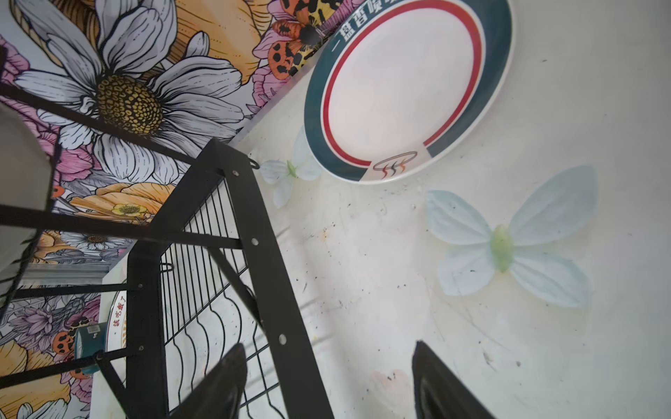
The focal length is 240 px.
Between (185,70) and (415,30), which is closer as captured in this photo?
(415,30)

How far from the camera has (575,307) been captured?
145 mm

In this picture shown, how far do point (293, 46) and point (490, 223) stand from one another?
0.334 metres

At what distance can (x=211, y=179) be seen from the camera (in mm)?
357

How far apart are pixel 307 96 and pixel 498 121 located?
0.651 feet

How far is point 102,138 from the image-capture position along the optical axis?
0.374 meters

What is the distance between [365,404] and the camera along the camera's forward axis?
0.207 m

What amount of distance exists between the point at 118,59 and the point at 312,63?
0.800ft

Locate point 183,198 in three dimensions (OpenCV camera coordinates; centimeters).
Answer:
(-22.3, -3.4, 36.1)

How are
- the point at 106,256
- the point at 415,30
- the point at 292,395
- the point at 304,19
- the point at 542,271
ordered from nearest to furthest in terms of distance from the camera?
the point at 542,271 → the point at 292,395 → the point at 415,30 → the point at 304,19 → the point at 106,256

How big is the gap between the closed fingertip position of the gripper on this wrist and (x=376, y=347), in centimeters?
13.5

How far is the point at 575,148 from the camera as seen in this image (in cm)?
15.8

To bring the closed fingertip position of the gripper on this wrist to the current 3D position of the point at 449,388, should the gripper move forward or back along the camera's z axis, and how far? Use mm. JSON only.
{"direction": "back", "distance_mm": 26}

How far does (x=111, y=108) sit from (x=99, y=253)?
0.528 metres

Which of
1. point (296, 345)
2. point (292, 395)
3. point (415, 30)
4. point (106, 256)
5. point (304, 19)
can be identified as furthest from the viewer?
point (106, 256)

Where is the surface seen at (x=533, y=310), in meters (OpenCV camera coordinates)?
(0.137, 0.055, 0.156)

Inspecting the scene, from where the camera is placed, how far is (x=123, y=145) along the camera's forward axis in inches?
15.59

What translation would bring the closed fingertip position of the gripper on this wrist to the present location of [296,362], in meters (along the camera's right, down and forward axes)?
(-0.026, 0.061, 0.106)

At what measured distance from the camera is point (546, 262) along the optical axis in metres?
0.156

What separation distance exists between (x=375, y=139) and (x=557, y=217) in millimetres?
155

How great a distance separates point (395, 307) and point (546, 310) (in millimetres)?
101

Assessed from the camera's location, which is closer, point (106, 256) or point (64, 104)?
point (64, 104)

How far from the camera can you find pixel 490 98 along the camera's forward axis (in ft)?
0.556

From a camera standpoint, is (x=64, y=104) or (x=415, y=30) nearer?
(x=415, y=30)

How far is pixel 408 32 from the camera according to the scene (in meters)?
0.237

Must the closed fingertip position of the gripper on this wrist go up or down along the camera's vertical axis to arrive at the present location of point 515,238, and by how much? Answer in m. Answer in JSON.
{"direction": "up", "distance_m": 0.040}

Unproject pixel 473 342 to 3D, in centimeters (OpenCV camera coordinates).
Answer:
(10.6, 8.2, 17.2)
